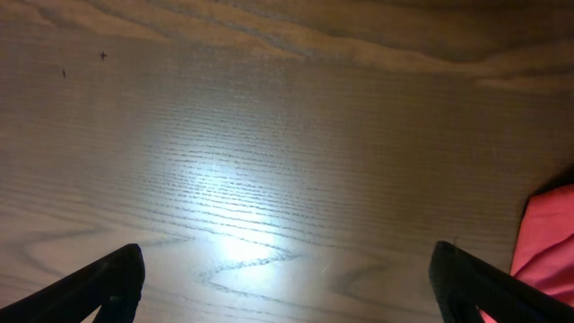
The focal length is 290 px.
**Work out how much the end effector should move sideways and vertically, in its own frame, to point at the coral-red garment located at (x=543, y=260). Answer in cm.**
Right 24.2 centimeters, then down 12.7 centimeters.

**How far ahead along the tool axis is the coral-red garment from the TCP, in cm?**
Roughly 13.8 centimeters.

